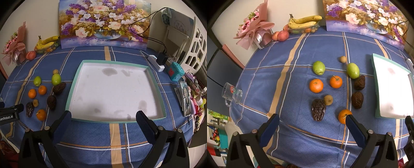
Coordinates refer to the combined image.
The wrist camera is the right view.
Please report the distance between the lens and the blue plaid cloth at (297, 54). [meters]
I'd estimate 0.309 meters.

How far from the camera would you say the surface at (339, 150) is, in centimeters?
14.8 centimeters or so.

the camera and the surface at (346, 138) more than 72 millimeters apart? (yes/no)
yes

